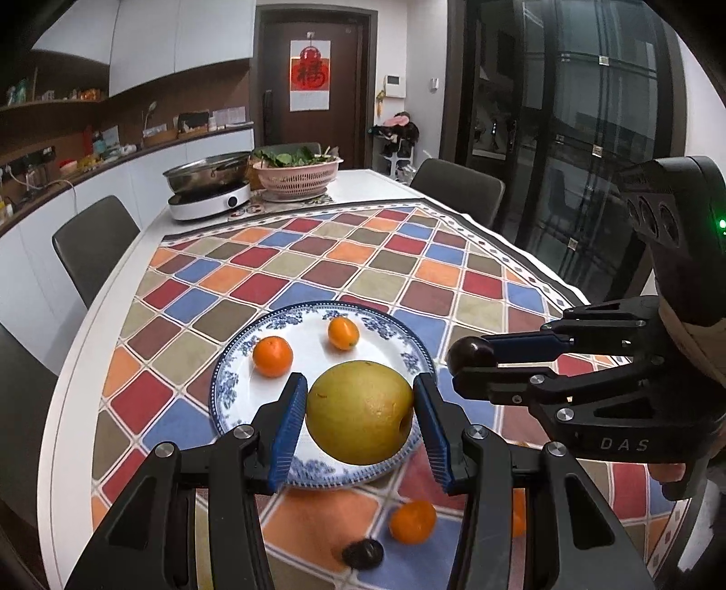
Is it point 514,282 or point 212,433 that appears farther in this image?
point 514,282

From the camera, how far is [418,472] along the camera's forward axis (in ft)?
0.63

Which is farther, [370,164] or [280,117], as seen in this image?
[370,164]

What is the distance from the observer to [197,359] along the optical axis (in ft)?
0.91

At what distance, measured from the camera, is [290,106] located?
1772mm

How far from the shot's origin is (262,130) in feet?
5.79

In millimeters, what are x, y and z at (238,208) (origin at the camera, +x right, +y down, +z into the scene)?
(-337, -279, 691)

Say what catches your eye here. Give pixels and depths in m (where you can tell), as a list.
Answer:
- blue-patterned white plate [313,354]: 0.289 m
- large yellow pear [360,425]: 0.097 m
- dark plum [363,554]
- hotpot cooker [209,191]: 0.606 m

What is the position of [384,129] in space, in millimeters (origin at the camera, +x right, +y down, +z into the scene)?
(194, -1411, 1864)

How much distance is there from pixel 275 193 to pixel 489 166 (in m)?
1.93

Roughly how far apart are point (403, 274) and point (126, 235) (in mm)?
866

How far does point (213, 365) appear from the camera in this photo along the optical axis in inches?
10.74

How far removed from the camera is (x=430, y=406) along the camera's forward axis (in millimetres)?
95

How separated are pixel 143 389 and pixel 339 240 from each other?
0.41 meters

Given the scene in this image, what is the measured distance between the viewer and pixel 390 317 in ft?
1.05

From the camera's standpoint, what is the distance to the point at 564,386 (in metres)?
0.09

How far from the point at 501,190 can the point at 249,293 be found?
0.68m

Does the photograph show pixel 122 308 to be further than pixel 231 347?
Yes
